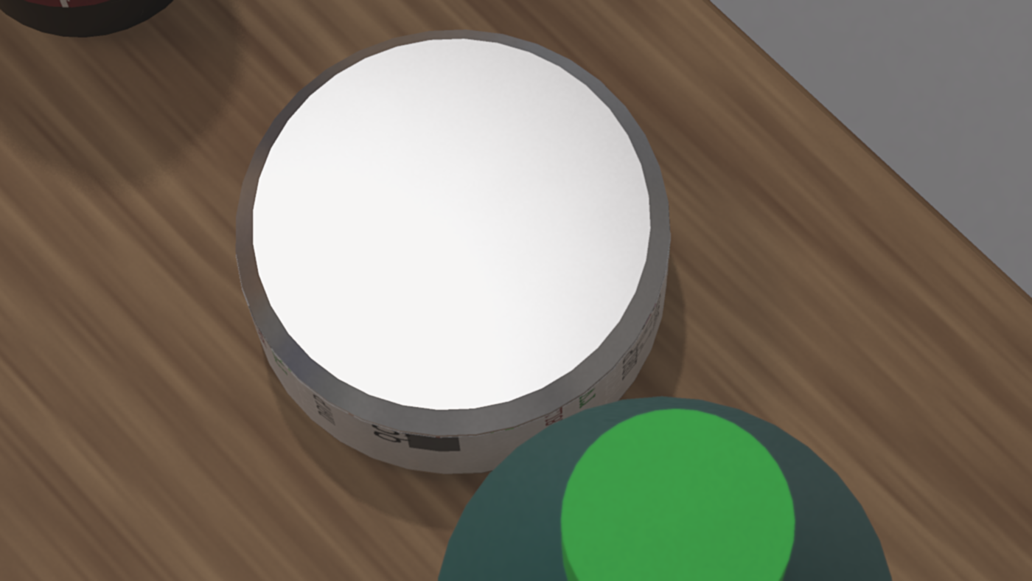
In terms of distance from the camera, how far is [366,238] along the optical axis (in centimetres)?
51.4

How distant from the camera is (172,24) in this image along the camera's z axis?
0.569 metres

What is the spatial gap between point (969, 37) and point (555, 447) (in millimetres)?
1086

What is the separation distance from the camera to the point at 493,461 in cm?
52.3

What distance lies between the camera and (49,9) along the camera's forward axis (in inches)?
21.92

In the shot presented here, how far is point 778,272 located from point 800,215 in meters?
0.014

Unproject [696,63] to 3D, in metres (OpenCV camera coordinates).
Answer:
(0.038, -0.048, 0.563)

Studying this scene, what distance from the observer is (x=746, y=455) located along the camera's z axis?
1.130ft

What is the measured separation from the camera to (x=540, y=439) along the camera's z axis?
40.0 centimetres

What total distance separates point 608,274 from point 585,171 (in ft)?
0.072

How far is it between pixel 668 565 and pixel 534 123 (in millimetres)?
194

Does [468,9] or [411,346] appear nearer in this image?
[411,346]

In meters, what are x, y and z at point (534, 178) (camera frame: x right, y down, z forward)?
(0.004, -0.022, 0.517)

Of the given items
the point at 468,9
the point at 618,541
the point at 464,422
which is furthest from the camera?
the point at 468,9

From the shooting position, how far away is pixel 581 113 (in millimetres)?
522

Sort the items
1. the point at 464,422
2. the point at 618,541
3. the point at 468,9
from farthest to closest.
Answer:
the point at 468,9
the point at 464,422
the point at 618,541

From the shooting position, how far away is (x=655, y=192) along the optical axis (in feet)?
1.698

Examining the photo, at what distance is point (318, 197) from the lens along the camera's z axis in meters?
0.517

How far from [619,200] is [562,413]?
4.3 centimetres

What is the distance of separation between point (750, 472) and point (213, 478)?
21.2cm

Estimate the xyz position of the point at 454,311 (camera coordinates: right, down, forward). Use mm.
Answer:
(-12, 4, 508)

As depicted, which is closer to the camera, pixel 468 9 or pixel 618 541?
pixel 618 541
